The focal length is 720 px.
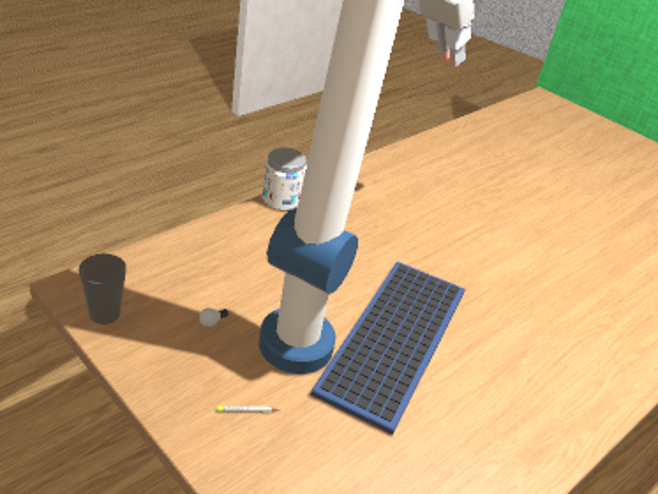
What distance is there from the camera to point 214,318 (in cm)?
112.1

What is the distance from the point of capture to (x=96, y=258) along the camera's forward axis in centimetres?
108.9

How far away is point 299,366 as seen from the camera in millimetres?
1076

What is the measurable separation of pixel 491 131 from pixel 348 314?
81.1cm

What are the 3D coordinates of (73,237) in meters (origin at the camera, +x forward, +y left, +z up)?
(2.308, 0.840, 0.030)

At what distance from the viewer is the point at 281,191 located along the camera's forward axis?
1380 millimetres

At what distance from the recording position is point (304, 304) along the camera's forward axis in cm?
103.1

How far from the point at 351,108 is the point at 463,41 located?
1.329 ft

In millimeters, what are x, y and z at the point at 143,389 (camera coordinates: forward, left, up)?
(1021, 266, -204)

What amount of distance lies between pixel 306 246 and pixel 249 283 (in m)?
0.289

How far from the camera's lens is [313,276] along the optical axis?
97.6 centimetres

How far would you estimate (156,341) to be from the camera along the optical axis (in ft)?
3.594

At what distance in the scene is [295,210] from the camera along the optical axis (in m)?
1.009

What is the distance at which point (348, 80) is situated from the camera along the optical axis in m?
0.852

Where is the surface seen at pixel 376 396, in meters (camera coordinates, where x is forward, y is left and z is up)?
(1.061, -0.068, -0.216)

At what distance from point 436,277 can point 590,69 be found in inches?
38.24
